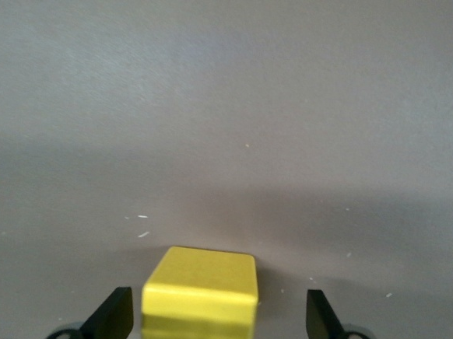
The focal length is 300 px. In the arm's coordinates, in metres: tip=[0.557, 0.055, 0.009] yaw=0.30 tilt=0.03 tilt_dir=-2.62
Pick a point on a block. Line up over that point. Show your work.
Block: pixel (200, 302)
Spot straight below the gripper: (222, 297)
Offset right in the image ≈ -0.007 m
Offset up in the image ≈ 0.015 m
Image right, in the arm's axes = (cos(yaw), sin(yaw)) = (cos(0.30), sin(0.30)) = (0.955, 0.296)
Image up, in the arm's axes = (-sin(yaw), cos(yaw)) = (-0.296, 0.955)
Move = offset right · image right + offset up · image up = -0.007 · (0.955, 0.296) + 0.015 · (-0.296, 0.955) = (-0.011, 0.012) m
Target = tip + move = (0.557, 0.055) + (-0.011, 0.012) = (0.546, 0.067) m
Length of the move = √((-0.011)² + 0.012²) = 0.016 m
Lined up before moving (within 0.02 m)? 0.016 < 0.02, so yes
